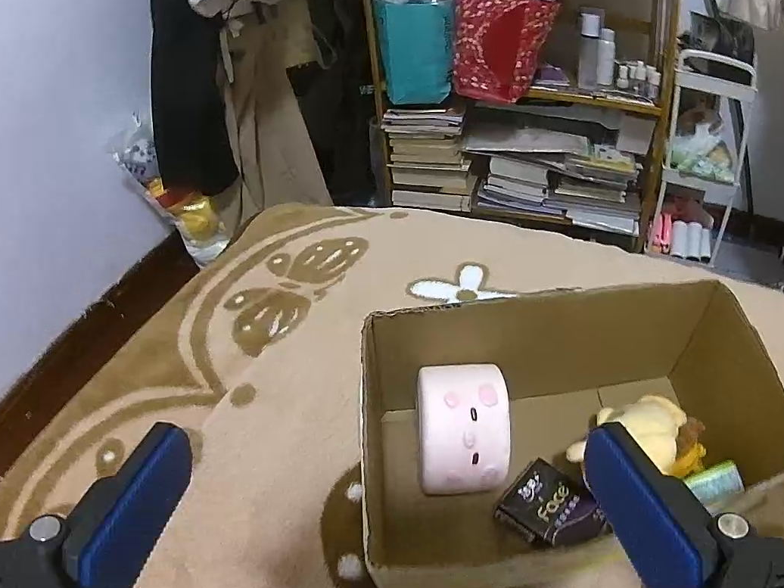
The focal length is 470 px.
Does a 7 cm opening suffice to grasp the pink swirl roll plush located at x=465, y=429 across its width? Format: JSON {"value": true}
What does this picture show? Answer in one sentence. It shows a gripper with blue fingers over a patterned blanket and a cardboard box of small items, with a cluttered bookshelf in the background.
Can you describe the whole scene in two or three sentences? An open cardboard box sits on a tan and brown patterned blanket, holding a pink cylindrical item with a face, a dark box, a pale yellow plush toy and a green and white item. Two blue gripper fingers reach in from the lower edges of the view. Behind the blanket are hanging clothes, a shelf with stacks of books, bags and bottles, and a white rack.
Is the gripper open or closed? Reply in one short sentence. The gripper is open.
